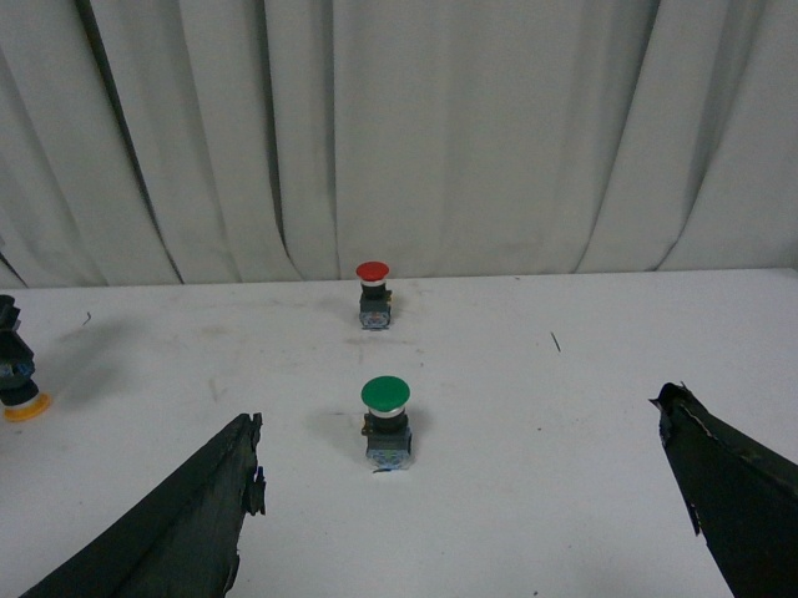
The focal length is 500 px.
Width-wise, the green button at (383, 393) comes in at 1.4 in.
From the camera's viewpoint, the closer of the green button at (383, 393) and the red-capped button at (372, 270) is the green button.
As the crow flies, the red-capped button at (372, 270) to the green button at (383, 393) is 8.4 in.
